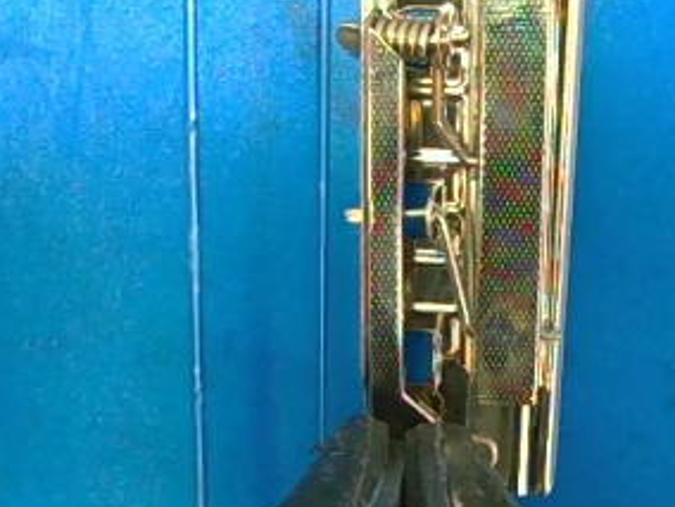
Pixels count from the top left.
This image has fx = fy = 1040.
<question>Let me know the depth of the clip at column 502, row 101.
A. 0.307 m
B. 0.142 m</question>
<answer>B</answer>
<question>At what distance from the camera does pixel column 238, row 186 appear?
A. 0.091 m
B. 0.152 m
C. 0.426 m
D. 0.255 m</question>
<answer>B</answer>
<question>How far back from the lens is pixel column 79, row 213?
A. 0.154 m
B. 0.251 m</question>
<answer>A</answer>
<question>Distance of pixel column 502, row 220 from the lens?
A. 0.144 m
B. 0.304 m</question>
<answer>A</answer>
